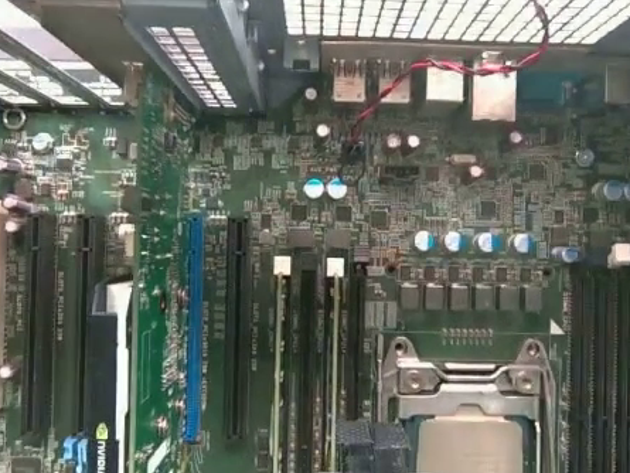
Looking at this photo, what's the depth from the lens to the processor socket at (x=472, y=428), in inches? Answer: 8.9 inches
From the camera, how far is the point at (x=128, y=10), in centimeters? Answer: 13.1 centimeters
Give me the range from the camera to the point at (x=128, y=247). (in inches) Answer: 9.2 inches
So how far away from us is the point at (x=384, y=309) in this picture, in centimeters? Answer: 23.5 centimeters
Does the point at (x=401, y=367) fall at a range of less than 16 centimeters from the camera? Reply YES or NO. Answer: NO
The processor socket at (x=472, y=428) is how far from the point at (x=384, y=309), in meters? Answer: 0.060 meters
